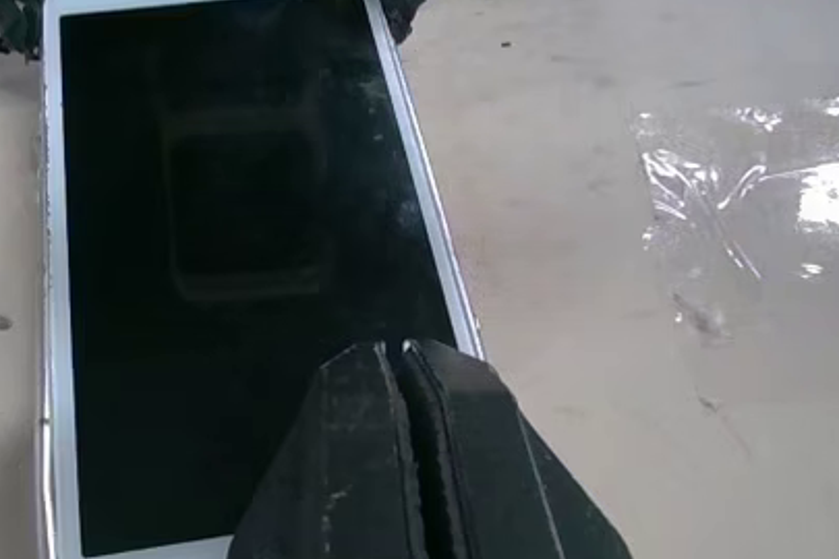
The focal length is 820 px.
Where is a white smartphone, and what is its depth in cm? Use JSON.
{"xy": [247, 220], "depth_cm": 11.4}
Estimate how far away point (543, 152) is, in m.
0.131
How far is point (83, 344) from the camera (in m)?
0.104
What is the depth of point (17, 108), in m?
0.131
